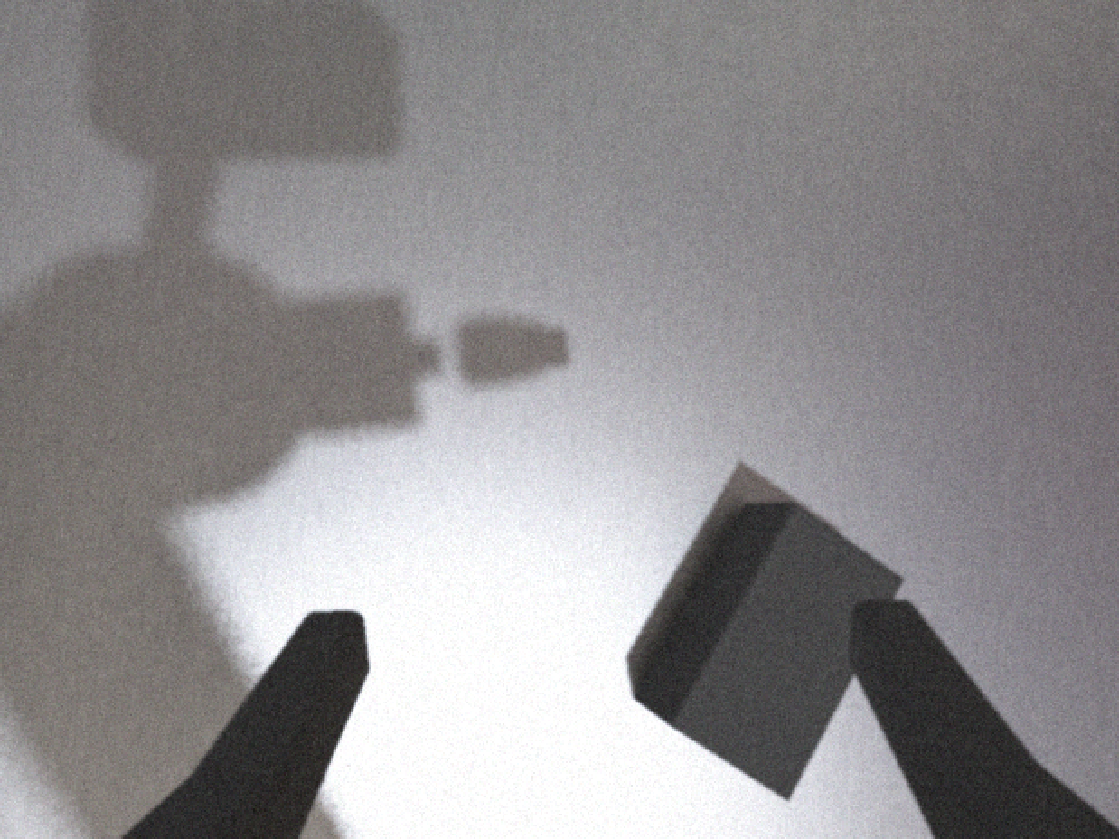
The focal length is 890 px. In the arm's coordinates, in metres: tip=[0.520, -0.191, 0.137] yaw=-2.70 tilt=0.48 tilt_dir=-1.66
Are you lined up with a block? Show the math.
Block: at (767, 644)
Spot straight below the gripper: (477, 566)
Error right in the image ≈ 0.072 m
Error up in the image ≈ -0.019 m
Image right, in the arm's axes = (cos(yaw), sin(yaw)) = (cos(-2.70), sin(-2.70)) = (-0.904, -0.427)
Image up, in the arm's axes = (-sin(yaw), cos(yaw)) = (0.427, -0.904)
Move = error right * image right + error up * image up = 0.072 * (-0.904, -0.427) + (-0.019) * (0.427, -0.904) = (-0.073, -0.014) m
Goal = tip + move = (0.520, -0.191) + (-0.073, -0.014) = (0.447, -0.205) m
Length of the move = sqrt((-0.073)^2 + (-0.014)^2) = 0.074 m
Lined up (within 0.02 m)? 0.074 >= 0.02, so no
